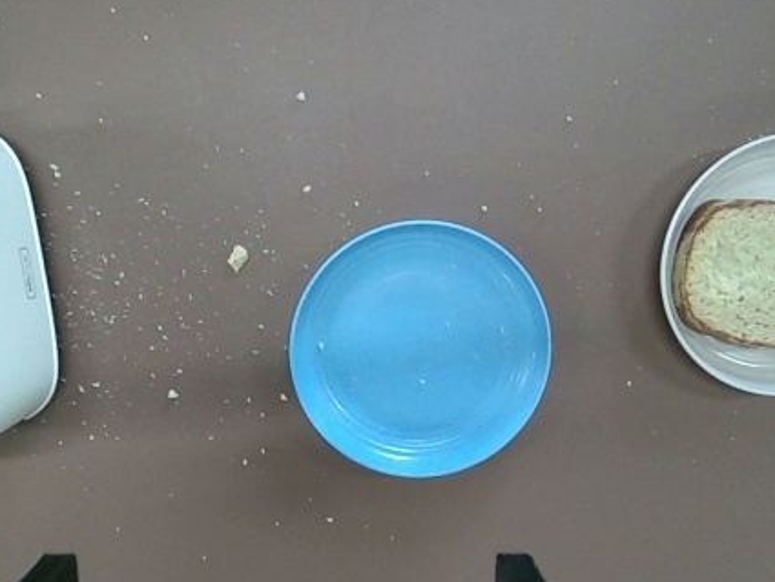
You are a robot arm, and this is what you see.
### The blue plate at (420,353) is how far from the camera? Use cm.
Maybe 55.1 cm.

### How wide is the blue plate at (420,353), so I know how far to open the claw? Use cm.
About 19.6 cm.

